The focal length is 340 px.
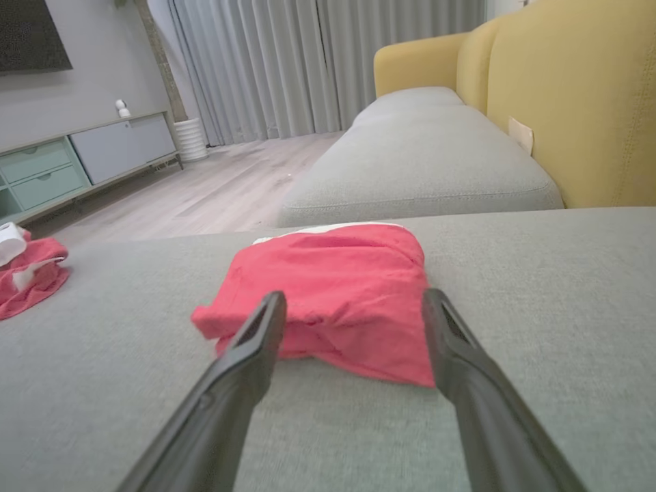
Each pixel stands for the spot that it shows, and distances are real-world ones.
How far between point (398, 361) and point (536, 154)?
78.1cm

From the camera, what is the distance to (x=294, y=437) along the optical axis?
18.4 centimetres

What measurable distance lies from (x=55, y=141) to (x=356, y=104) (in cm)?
262.7

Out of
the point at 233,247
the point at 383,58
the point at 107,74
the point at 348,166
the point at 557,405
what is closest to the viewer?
the point at 557,405

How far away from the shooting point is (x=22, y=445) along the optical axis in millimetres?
219

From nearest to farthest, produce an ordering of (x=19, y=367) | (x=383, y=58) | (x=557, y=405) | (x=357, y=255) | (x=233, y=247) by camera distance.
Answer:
1. (x=557, y=405)
2. (x=357, y=255)
3. (x=19, y=367)
4. (x=233, y=247)
5. (x=383, y=58)

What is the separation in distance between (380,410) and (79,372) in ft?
0.797

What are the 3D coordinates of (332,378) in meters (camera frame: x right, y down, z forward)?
(0.003, 0.086, 0.213)

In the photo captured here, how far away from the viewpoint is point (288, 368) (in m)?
0.227

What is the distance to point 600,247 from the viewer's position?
0.296 meters

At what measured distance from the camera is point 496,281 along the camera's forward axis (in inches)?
10.69

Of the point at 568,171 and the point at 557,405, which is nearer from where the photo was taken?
the point at 557,405

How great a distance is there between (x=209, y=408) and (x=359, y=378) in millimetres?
159

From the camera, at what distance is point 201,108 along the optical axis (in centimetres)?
402.1

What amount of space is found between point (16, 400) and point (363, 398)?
0.270 meters

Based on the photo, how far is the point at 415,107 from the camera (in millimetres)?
1581

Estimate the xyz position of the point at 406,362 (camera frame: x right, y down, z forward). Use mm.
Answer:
(46, 69, 191)

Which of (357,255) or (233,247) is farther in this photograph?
(233,247)

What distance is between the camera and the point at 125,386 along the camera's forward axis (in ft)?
0.801

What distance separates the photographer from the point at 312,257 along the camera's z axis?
0.837ft

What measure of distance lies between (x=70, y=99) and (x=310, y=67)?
6.904ft

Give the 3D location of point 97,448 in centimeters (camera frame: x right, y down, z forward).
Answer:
(-14.5, 12.7, 20.5)

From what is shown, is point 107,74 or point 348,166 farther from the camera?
point 107,74
